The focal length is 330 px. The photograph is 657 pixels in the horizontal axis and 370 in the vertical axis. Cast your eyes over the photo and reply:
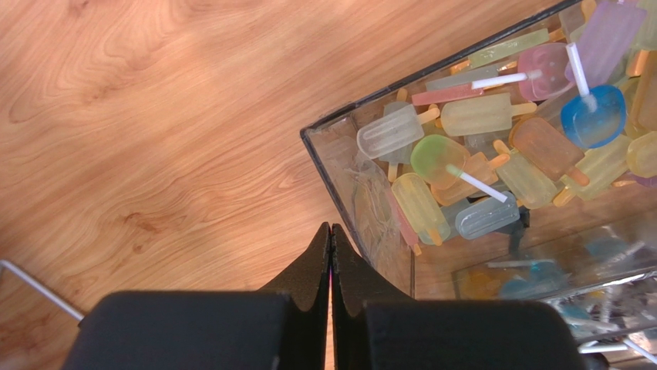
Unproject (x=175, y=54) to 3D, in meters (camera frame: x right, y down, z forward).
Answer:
(-0.080, -0.067, 0.166)

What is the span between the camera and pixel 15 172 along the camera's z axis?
21.4 cm

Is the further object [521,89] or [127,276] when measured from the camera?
[127,276]

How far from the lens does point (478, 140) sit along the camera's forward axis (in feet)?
0.48

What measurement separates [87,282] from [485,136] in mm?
274

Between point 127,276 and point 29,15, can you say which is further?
point 127,276

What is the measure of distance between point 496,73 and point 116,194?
0.22 metres

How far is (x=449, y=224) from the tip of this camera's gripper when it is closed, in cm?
5.7

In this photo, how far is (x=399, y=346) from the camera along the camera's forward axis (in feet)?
0.10

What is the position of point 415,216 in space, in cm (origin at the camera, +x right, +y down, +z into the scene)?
(3.8, 1.3, 15.6)

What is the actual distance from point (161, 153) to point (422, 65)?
147 millimetres

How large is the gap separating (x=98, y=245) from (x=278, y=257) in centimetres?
12.9

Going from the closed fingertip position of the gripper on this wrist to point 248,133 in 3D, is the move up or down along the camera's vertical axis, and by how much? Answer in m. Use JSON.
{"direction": "up", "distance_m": 0.047}

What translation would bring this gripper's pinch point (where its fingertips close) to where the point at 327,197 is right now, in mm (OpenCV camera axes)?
(-2, -13, 26)

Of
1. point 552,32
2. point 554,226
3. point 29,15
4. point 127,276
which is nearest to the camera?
point 552,32

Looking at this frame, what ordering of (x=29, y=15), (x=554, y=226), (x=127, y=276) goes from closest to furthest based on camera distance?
(x=554, y=226) < (x=29, y=15) < (x=127, y=276)

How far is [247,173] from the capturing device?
0.18 meters

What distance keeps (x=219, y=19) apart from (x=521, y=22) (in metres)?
0.13

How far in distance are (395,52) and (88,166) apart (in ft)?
0.62

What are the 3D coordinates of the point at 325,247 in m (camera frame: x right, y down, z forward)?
(-0.003, 0.020, 0.112)

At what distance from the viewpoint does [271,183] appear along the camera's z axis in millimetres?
179

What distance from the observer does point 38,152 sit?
8.07 inches

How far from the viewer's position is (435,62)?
0.14 meters

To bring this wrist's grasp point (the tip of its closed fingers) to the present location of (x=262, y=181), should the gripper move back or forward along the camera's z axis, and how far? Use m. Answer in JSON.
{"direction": "forward", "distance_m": 0.031}

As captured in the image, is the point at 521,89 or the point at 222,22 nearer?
the point at 521,89

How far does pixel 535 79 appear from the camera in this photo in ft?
0.43

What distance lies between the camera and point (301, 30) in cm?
15.0
